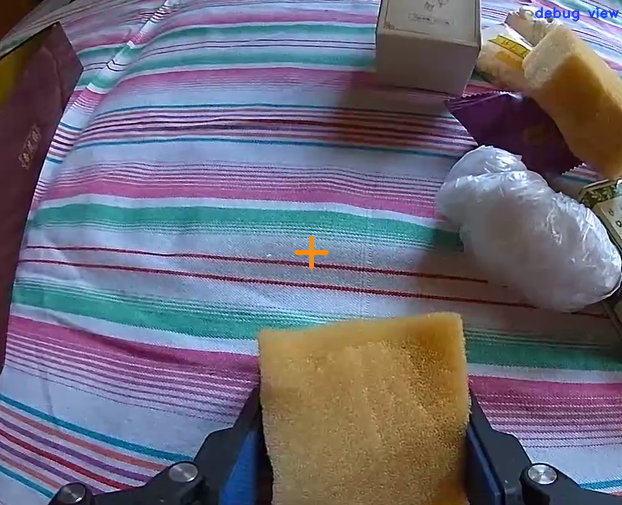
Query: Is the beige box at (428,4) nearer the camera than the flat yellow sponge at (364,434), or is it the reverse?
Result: the flat yellow sponge
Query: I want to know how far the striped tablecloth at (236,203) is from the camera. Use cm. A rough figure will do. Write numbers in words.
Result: seventeen centimetres
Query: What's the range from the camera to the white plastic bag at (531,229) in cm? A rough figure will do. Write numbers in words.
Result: eleven centimetres
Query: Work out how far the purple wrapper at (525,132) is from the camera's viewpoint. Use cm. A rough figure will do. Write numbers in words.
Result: fifteen centimetres
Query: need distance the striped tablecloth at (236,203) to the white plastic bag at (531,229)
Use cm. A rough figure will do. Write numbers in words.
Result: twelve centimetres
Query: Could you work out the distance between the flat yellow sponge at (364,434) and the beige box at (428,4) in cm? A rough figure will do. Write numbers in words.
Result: nineteen centimetres
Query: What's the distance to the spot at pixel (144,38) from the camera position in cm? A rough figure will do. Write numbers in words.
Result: twenty-nine centimetres
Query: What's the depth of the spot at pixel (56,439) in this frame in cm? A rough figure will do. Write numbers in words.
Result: twelve centimetres
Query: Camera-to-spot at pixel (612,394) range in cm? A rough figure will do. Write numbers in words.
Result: eleven centimetres
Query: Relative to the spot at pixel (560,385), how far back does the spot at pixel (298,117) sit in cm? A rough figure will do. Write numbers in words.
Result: eight centimetres
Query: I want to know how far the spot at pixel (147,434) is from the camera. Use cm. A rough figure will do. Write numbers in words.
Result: twelve centimetres
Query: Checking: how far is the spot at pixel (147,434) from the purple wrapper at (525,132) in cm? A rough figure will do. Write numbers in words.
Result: nineteen centimetres
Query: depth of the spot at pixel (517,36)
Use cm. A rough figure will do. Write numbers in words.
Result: twenty centimetres
